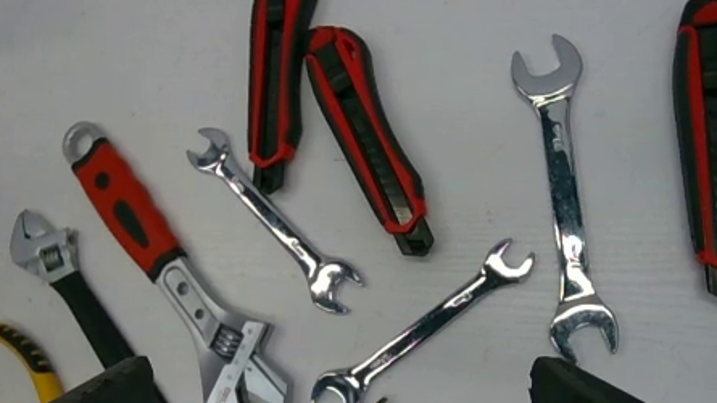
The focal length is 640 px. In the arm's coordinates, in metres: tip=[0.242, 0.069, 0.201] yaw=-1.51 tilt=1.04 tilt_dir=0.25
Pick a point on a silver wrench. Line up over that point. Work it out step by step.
Silver wrench: pixel (350, 382)
Where the gripper would land: (457, 381)
Error right in the picture: about -0.061 m
Error up in the picture: about 0.000 m
Picture right, in the arm's axes = (cos(yaw), sin(yaw)) = (cos(-1.51), sin(-1.51)) = (0.061, -0.998)
Picture up, in the arm's axes = (-sin(yaw), cos(yaw)) = (0.998, 0.061)
Move = error right * picture right + error up * picture up = -0.061 * (0.061, -0.998) + 0.000 * (0.998, 0.061) = (-0.004, 0.061) m
Target = tip + move = (0.242, 0.069) + (-0.004, 0.061) = (0.238, 0.130) m
Length of the move = sqrt((-0.004)^2 + 0.061^2) = 0.061 m
Lined up before the move (within 0.02 m)? 0.061 >= 0.02, so no
